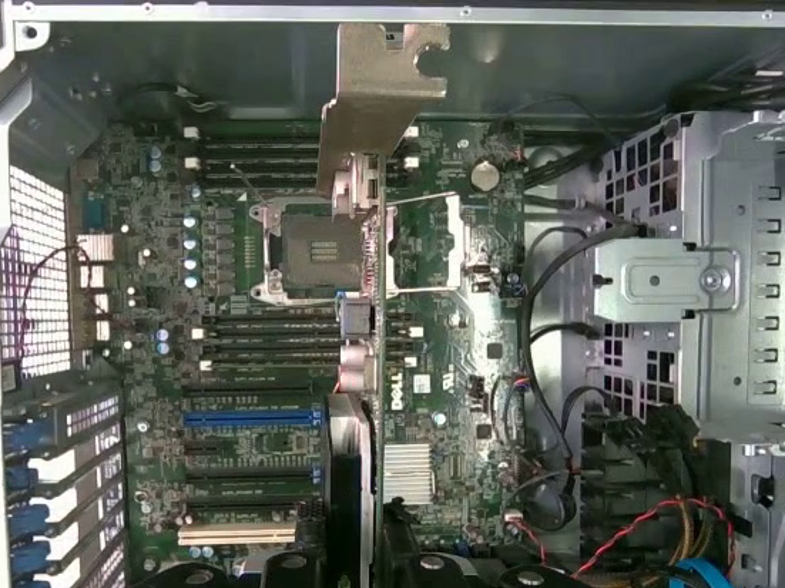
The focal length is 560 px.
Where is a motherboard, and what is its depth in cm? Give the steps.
Pixel: (235, 274)
Edge pixels: (97, 352), (514, 337)
Span in the image = √((514 - 97)² + (352 - 337)²) = 417 px
True span ≈ 29.2 cm
Distance from the camera = focal length × true span / span in the image = 560 × 29.2 / 417 = 39.2 cm
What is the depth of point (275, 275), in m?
0.39
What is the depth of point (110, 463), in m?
0.37
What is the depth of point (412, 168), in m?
0.38
